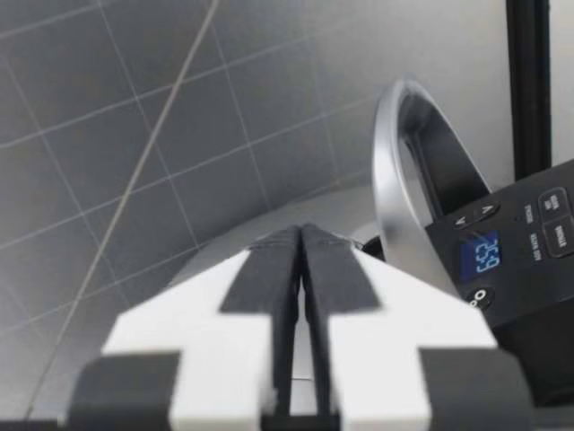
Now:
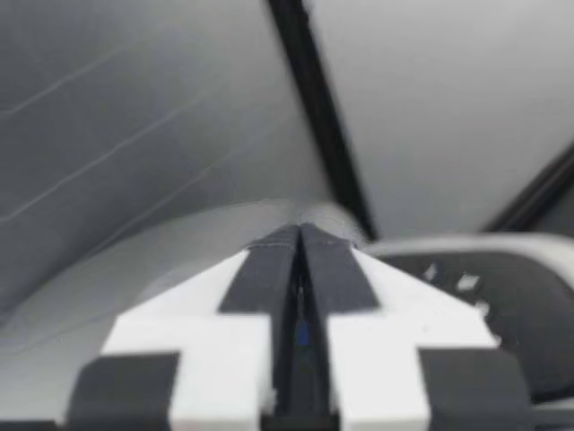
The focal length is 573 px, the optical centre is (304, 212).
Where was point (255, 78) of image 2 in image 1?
[476, 69]
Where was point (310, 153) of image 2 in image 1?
[508, 159]
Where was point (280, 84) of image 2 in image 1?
[497, 81]
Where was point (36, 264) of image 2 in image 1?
[246, 195]
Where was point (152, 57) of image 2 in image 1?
[392, 25]
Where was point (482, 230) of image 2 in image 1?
out of view
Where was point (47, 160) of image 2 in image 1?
[282, 98]
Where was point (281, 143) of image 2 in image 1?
[483, 140]
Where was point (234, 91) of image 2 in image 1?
[454, 76]
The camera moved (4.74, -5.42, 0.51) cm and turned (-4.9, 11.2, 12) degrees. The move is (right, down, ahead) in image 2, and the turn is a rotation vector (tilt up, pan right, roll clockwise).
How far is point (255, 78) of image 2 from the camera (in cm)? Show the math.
Same point in image 1: (476, 69)
Lens distortion: small
Without the rotation = (476, 69) rotated by (4.9, -11.2, -12) degrees = (325, 0)
Shift in y = 0 − 78 = -78 px
Pixels from centre = 0 − 212 = -212 px
Depth = (focal length × move down − pixels from centre × move ahead) / shift = (573 × (-5.42) − (-212) × 0.51) / (-78) = (-3105.66 − (-108.12)) / (-78) = -2997.54 / (-78) = 38.4 cm
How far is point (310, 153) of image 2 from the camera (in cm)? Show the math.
Same point in image 1: (508, 159)
Lens distortion: small
Without the rotation = (508, 159) rotated by (4.9, -11.2, -12) degrees = (372, 84)
Shift in y = 84 − 153 = -69 px
Pixels from centre = 84 − 212 = -128 px
Depth = (focal length × move down − pixels from centre × move ahead) / shift = (573 × (-5.42) − (-128) × 0.51) / (-69) = (-3105.66 − (-65.28)) / (-69) = -3040.38 / (-69) = 44.1 cm
